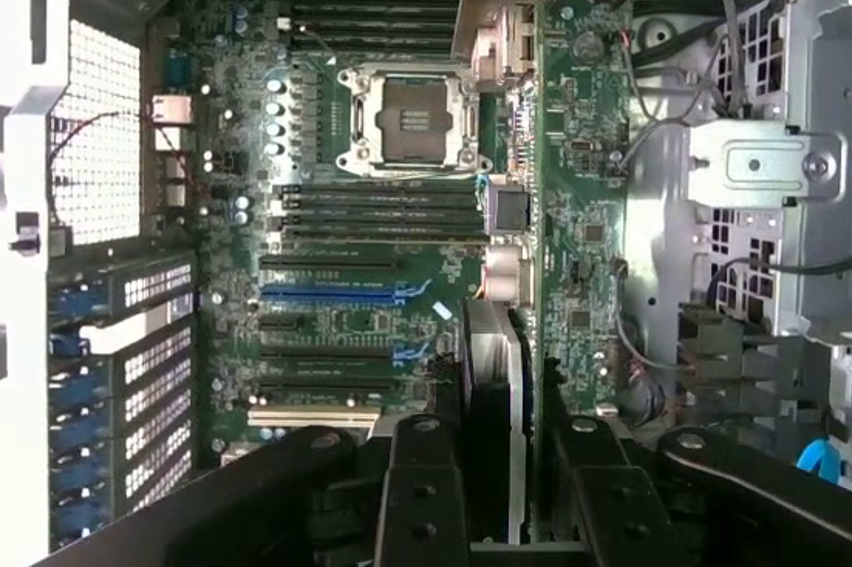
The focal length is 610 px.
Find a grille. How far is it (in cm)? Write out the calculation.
Position in the image: (98, 167)
Opposite edges: (94, 29), (97, 241)
Span in the image = sqrt((97 - 94)^2 + (241 - 29)^2) = 212 px
Real span: about 11.1 cm
Distance = focal length * real span / span in the image = 610 * 11.1 / 212 = 31.9 cm
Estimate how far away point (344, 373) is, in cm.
40.9
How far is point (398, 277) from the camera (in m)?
0.407
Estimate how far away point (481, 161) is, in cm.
40.6
